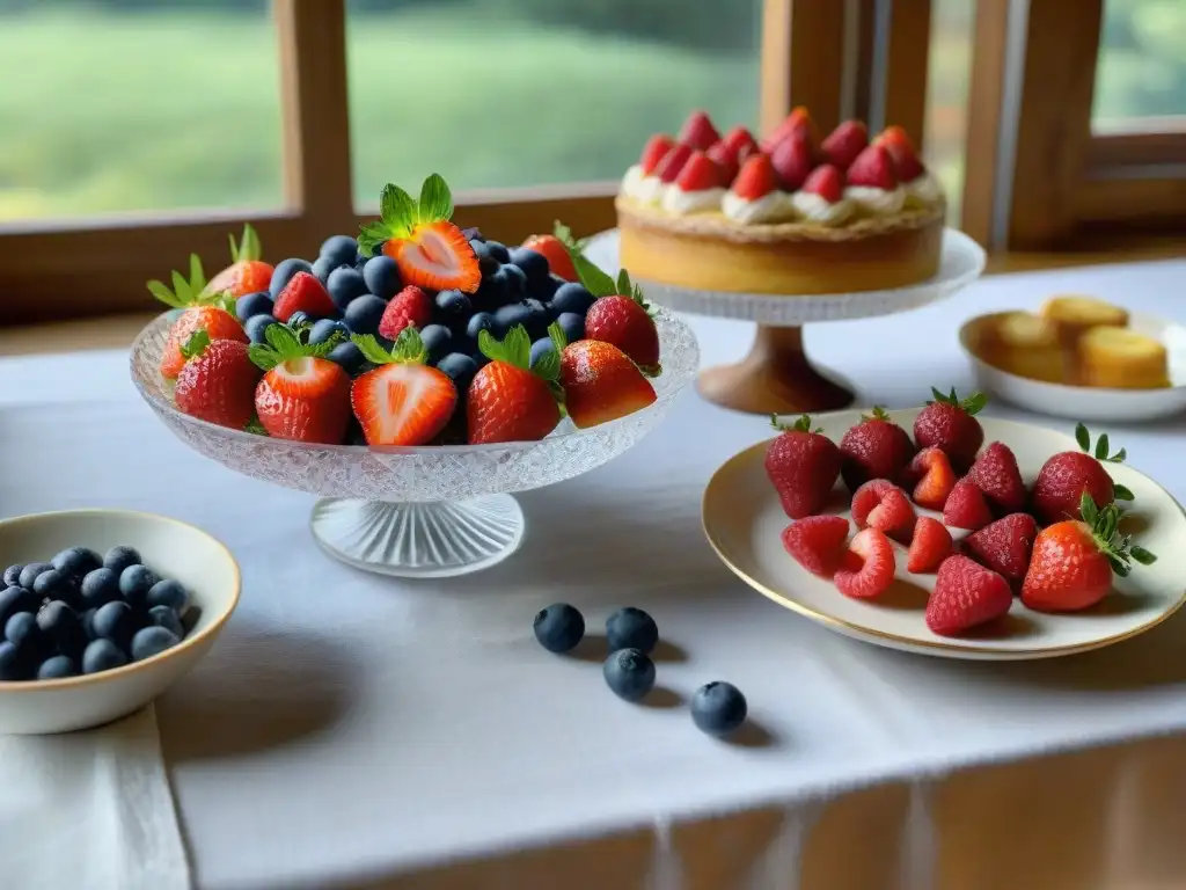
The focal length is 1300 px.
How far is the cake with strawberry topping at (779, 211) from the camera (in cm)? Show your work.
Edge pixels: (615, 203), (945, 203)
Actual size ≈ 29.4 cm
Size in pixels = 945 − 615 = 330 px
Distance = focal length × actual size / size in pixels = 1300 × 29.4 / 330 = 115.8 cm
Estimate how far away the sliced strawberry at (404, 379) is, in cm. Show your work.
Edge pixels: (409, 325), (409, 446)
Actual size ≈ 7.2 cm
Size in pixels = 446 − 325 = 121 px
Distance = focal length × actual size / size in pixels = 1300 × 7.2 / 121 = 77.4 cm
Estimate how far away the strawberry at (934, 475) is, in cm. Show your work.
Edge pixels: (933, 447), (933, 510)
Actual size ≈ 4.4 cm
Size in pixels = 510 − 447 = 63 px
Distance = focal length × actual size / size in pixels = 1300 × 4.4 / 63 = 90.8 cm
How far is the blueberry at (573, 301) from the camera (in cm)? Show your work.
Edge pixels: (551, 299), (595, 299)
Actual size ≈ 3.1 cm
Size in pixels = 595 − 551 = 44 px
Distance = focal length × actual size / size in pixels = 1300 × 3.1 / 44 = 91.6 cm
